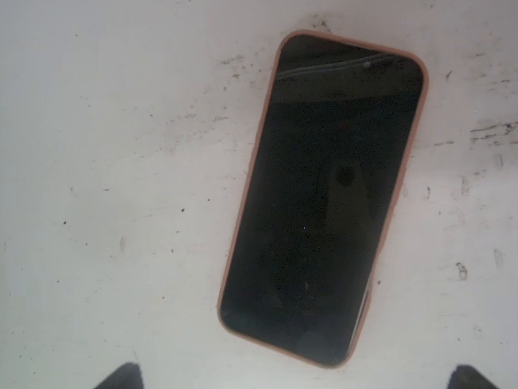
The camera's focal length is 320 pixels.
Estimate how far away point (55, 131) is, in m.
0.192
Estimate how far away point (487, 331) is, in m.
0.161
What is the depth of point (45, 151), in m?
0.193
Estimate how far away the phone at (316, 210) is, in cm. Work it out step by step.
True size ≈ 15.0 cm
Endpoints: (282, 351), (358, 42)
Size in the image = √((358 - 282)² + (351 - 42)²) = 318 px
Depth = focal length × true size / size in the image = 320 × 15.0 / 318 = 15.1 cm
